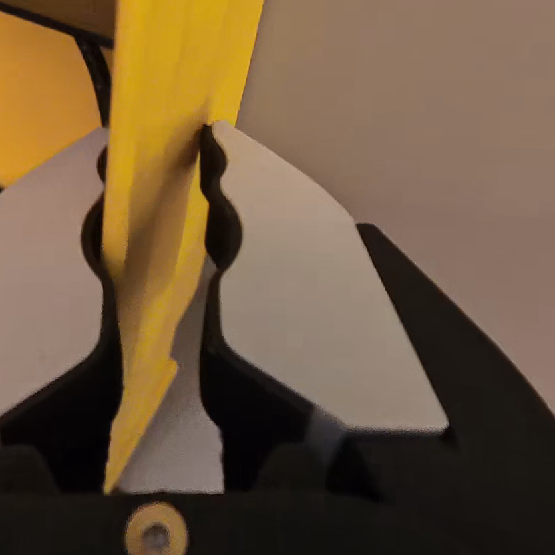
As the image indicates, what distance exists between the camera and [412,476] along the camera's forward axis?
2.71 inches

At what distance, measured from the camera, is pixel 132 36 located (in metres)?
0.078

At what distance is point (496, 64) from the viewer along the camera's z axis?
0.149 metres

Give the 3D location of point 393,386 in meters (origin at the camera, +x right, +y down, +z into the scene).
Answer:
(0.013, 0.013, 0.077)

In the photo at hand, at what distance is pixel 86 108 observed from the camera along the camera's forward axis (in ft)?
0.617

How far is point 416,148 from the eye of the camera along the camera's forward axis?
0.170 metres

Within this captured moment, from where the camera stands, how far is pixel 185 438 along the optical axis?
0.310 m

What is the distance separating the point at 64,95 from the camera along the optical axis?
0.187 meters

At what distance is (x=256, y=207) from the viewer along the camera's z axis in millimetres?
100

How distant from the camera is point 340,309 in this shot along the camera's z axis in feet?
0.279
